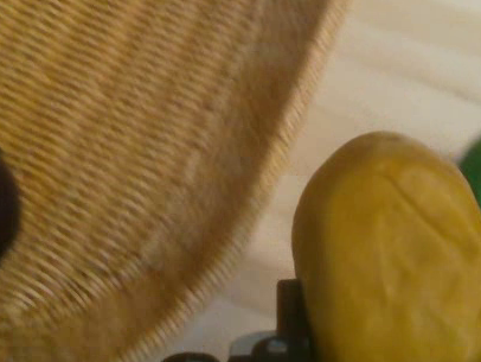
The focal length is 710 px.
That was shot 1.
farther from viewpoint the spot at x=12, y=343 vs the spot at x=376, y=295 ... The spot at x=12, y=343.
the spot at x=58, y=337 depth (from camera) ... 313 mm.
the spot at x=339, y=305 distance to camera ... 145 mm.
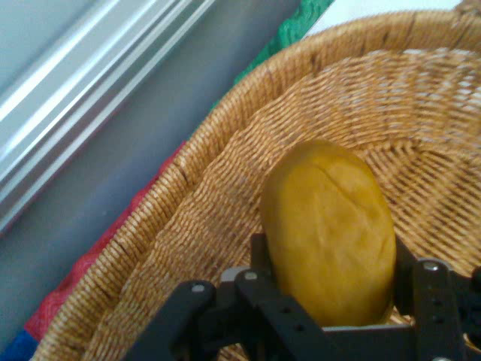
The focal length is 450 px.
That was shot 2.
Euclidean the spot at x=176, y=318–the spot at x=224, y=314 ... 18 mm.
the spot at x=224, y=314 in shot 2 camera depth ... 131 mm.
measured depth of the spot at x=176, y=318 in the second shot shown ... 119 mm.
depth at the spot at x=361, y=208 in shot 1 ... 152 mm.
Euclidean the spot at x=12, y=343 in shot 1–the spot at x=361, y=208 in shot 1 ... 217 mm.
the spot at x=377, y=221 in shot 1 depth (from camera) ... 150 mm.
